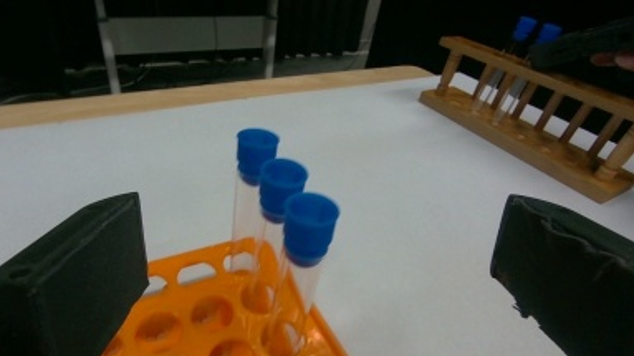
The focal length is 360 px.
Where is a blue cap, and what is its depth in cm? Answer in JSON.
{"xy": [312, 212], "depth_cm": 11.1}
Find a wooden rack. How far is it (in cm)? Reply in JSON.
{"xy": [598, 178], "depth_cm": 34.9}
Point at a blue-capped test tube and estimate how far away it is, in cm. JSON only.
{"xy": [283, 173], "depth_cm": 12.7}
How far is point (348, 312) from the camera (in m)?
0.219
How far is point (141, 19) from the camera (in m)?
1.509
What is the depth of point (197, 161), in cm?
32.7
